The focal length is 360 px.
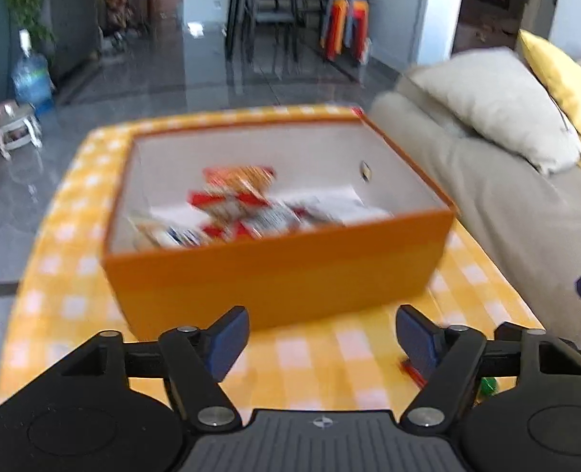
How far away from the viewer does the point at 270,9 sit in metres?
2.75

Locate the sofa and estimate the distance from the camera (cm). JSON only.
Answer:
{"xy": [560, 214], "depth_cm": 49.6}

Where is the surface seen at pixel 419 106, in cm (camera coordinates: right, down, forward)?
(33.8, -34.4, 86.3)

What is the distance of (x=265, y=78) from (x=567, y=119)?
2.05 meters

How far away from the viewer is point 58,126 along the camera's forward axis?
1669 mm

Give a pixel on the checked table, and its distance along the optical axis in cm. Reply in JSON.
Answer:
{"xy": [321, 353], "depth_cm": 30.7}

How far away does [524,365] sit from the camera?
0.07 m

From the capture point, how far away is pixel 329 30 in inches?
97.60

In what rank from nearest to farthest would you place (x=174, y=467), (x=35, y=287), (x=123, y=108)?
(x=174, y=467) → (x=35, y=287) → (x=123, y=108)

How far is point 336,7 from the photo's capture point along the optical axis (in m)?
2.33

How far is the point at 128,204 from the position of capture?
335mm

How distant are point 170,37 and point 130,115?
242.3cm

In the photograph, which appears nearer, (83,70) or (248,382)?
(248,382)

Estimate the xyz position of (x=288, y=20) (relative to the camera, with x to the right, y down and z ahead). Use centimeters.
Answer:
(-5.2, -178.6, 259.8)

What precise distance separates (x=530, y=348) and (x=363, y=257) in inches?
8.36

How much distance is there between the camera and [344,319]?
33.6 centimetres

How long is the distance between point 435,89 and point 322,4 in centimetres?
266.0

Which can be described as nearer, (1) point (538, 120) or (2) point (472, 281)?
(2) point (472, 281)

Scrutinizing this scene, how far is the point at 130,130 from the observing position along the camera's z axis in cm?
63.8
